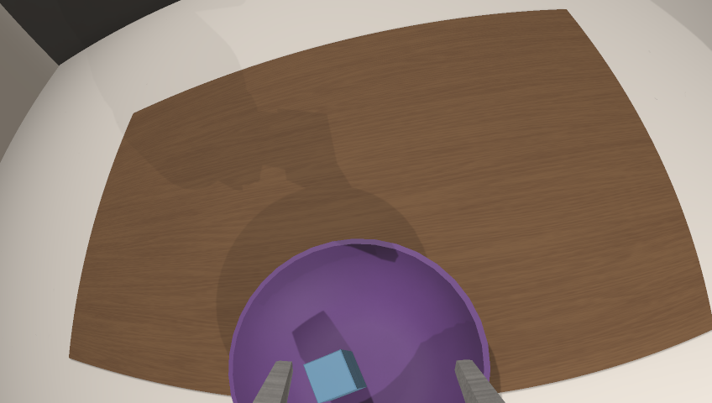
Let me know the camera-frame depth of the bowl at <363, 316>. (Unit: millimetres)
202 millimeters
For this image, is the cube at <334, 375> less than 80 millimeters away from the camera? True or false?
false
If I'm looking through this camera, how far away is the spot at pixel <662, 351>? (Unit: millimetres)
140 millimeters
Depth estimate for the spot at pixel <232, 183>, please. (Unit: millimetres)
287 millimeters
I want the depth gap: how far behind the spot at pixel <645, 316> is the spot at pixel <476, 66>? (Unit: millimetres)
123 millimeters
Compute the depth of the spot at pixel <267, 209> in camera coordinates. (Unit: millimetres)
263 millimeters
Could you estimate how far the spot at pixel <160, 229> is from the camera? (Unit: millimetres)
288 millimeters
